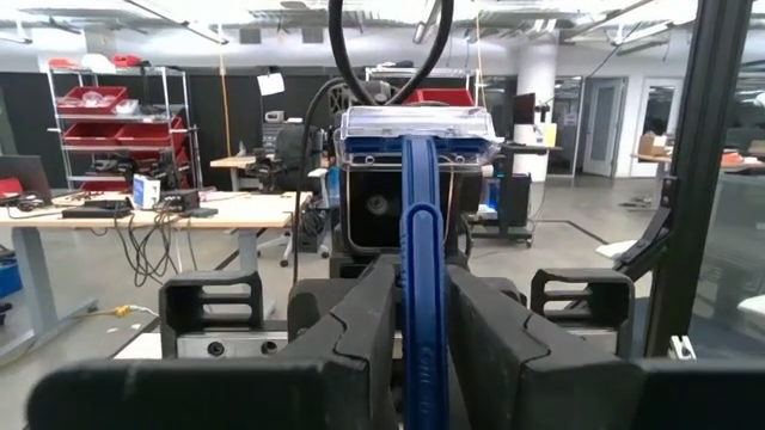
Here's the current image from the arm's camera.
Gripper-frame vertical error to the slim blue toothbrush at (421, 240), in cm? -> 1.7 cm up relative to the gripper axis.
